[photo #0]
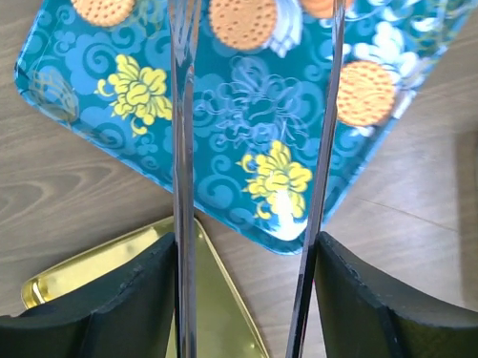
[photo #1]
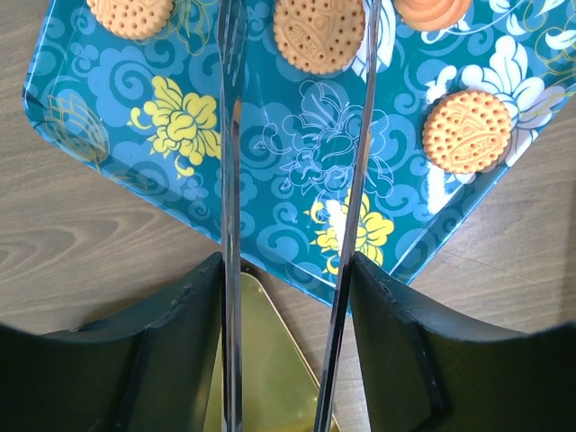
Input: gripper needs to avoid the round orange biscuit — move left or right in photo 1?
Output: right
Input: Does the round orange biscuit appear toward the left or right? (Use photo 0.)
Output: right
